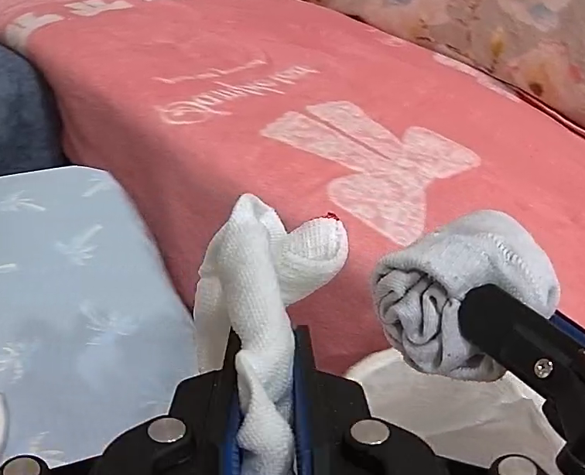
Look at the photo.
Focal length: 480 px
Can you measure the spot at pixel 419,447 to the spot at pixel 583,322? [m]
0.462 meters

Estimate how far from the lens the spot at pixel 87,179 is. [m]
0.469 meters

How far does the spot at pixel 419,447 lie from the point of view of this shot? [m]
0.074 meters

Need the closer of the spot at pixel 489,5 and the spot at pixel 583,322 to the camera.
the spot at pixel 583,322

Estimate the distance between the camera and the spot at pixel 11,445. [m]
0.255 meters

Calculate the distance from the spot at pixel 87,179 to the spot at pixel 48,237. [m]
0.095 meters

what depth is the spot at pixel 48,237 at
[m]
0.397 meters

